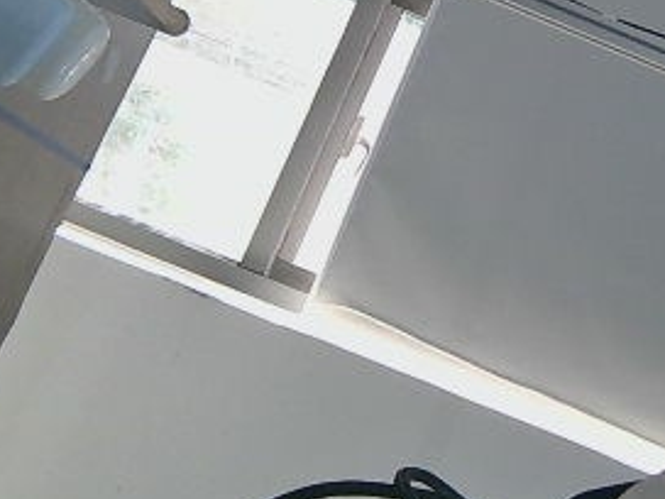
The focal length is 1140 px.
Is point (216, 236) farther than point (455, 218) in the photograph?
Yes

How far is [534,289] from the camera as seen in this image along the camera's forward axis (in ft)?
8.171

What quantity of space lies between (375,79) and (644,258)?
80.9 centimetres

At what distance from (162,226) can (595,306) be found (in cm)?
106.1

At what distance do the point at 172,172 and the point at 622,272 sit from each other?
1.112m

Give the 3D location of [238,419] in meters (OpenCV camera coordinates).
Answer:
(-0.190, 0.351, 2.473)

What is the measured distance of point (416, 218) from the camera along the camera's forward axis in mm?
2522

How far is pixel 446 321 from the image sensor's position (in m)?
2.504

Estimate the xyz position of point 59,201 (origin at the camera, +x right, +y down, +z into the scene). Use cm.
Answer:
(-29.3, -5.4, 130.0)

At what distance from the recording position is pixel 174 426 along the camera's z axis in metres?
2.483

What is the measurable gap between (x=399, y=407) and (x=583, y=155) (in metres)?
0.681

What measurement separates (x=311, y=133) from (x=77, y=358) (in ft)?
2.425

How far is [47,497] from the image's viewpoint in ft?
8.199

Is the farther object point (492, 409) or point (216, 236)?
point (216, 236)

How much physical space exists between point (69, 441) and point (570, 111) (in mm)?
1271

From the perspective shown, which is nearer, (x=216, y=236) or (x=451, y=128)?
(x=451, y=128)

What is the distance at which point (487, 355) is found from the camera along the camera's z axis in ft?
8.179

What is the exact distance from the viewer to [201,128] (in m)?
2.845

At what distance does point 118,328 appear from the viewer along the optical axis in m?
2.501

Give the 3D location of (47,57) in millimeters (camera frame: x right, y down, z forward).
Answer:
(-147, -101, 617)

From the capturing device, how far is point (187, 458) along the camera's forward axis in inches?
97.55
